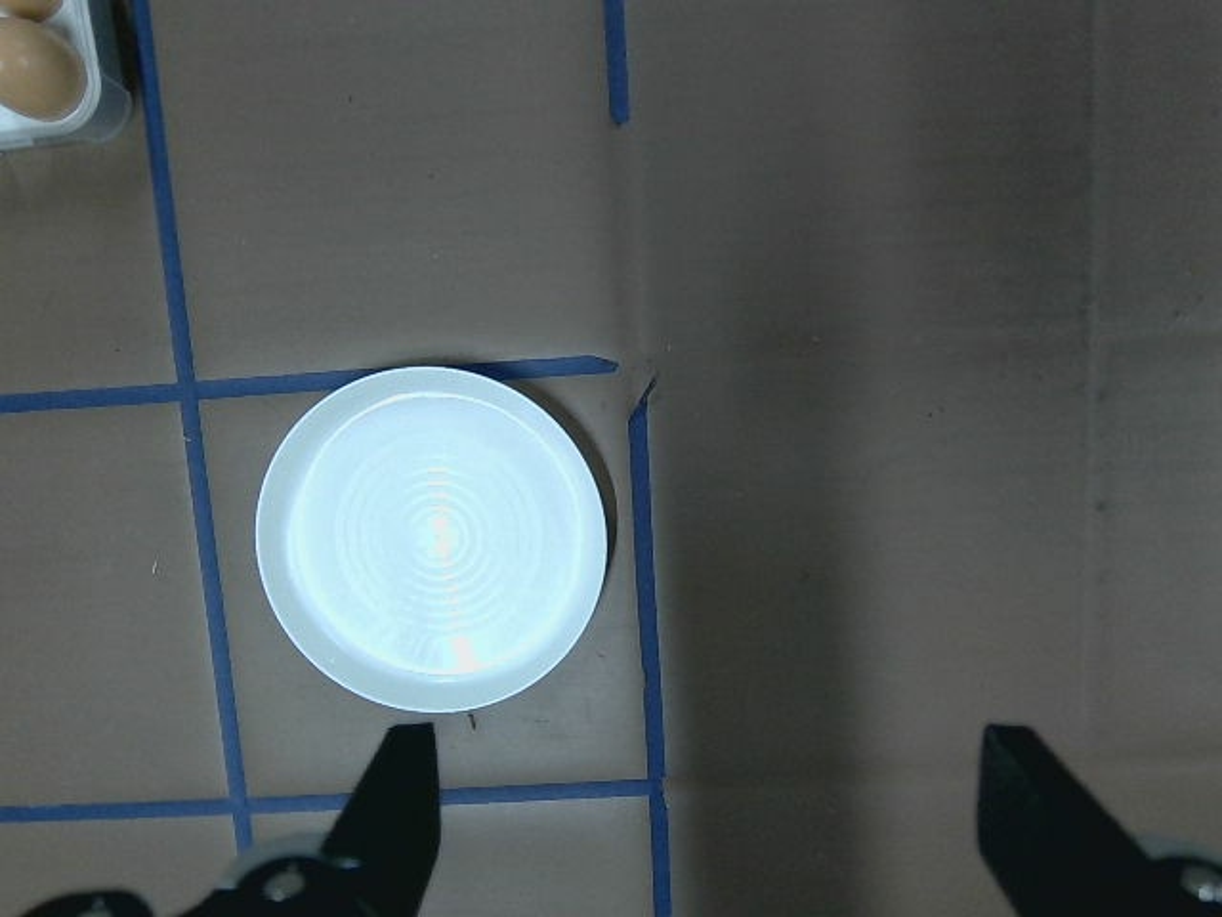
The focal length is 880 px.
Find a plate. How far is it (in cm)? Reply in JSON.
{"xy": [434, 541], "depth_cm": 47.5}
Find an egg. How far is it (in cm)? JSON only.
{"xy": [39, 65], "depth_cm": 40.6}
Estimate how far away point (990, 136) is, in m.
0.44
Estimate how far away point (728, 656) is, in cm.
48.4
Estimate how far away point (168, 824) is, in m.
0.51
